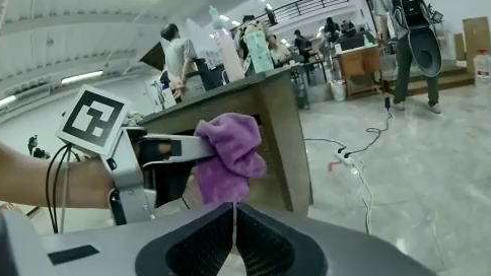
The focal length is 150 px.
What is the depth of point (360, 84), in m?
2.016
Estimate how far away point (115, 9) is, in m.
1.948
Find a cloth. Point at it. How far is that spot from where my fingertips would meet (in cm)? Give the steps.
Where the fingertips would meet: at (224, 201), depth ≈ 10.7 cm
Cloth: at (229, 152), depth ≈ 19.2 cm
Forward = object depth − fingertip depth = 19.2 − 10.7 = 8.5 cm
Right of the fingertips ≈ 0.2 cm
Down from the fingertips ≈ -2.3 cm
Total distance = √(forward² + right² + down²) = √(8.5² + 0.2² + (-2.3)²) = 8.8 cm
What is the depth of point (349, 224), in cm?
56.1
